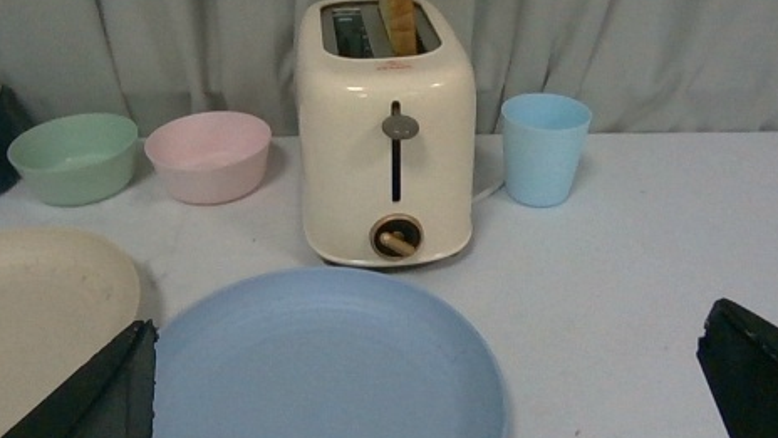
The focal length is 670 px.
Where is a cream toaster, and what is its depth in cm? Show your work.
Position in the image: (386, 119)
Edges: (300, 132), (473, 132)
Size in pixels = 473 − 300 = 173 px
True size ≈ 12.4 cm
Depth = focal length × true size ÷ size in pixels = 670 × 12.4 ÷ 173 = 48.0 cm
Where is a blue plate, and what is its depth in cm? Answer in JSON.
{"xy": [331, 408], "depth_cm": 40.2}
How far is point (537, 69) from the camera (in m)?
0.658
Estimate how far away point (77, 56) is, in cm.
65.4
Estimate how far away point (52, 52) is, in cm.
65.0
